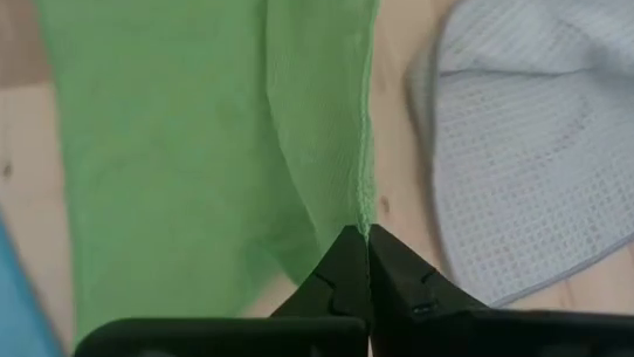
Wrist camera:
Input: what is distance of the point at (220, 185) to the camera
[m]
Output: 0.240 m.
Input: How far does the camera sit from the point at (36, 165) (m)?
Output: Depth: 0.224 m.
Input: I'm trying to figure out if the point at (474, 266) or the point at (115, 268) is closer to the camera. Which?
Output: It looks like the point at (115, 268) is nearer.
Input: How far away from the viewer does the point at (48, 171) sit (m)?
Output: Roughly 0.224 m.
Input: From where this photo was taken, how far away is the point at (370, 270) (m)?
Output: The point at (370, 270) sits about 0.083 m away.
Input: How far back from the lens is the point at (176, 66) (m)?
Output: Somewhere near 0.245 m.
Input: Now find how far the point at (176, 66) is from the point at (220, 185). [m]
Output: Just about 0.083 m.
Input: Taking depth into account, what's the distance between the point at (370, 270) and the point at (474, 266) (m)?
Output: About 0.206 m, straight-line.
